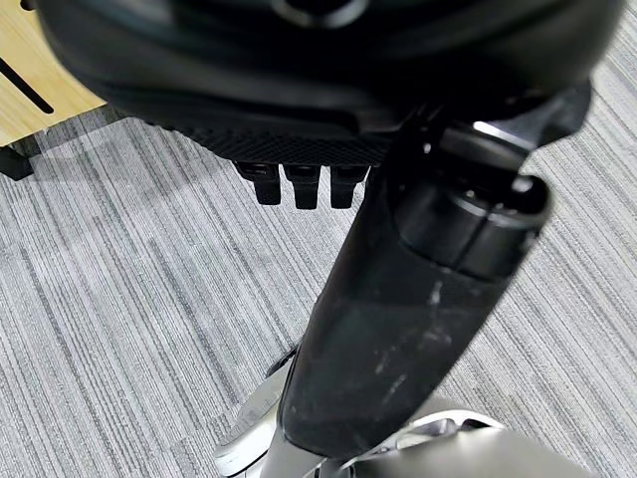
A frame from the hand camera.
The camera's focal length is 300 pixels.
Find the depth of the surface at [208, 462]. In mm, please. -> 516
From where the camera sits, does the surface at [266, 293] lie nearer than the surface at [386, 131]? Answer yes or no. -> No
Find out if the surface at [330, 251] is farther than 260mm from the camera
Answer yes or no. -> Yes
What's the straight distance from the surface at [63, 381] over to the surface at [534, 338]? In mm, please. -> 909
For my depth test, please say which of the surface at [393, 378] and the surface at [63, 381] is the farther object. -> surface at [63, 381]
